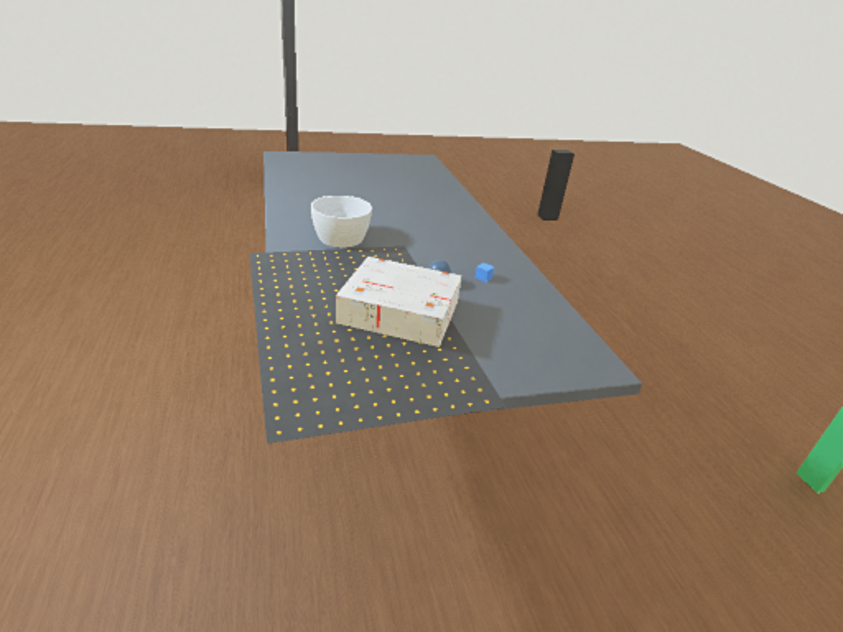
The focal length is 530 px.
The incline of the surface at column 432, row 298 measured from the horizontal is 0 deg.
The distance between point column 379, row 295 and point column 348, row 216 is 48.3 centimeters.
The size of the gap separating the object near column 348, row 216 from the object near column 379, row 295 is 17.1 centimeters.
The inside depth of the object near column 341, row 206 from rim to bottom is 8.4 centimeters.
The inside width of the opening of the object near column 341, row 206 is 15.0 centimeters.
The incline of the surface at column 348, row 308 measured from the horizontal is 90 deg.
